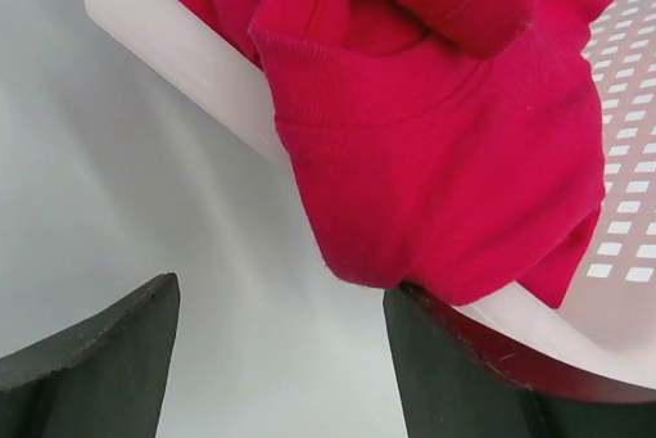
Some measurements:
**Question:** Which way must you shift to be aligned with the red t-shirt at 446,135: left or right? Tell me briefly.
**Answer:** Right!

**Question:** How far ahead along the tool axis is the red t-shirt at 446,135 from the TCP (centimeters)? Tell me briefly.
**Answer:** 1.5cm forward.

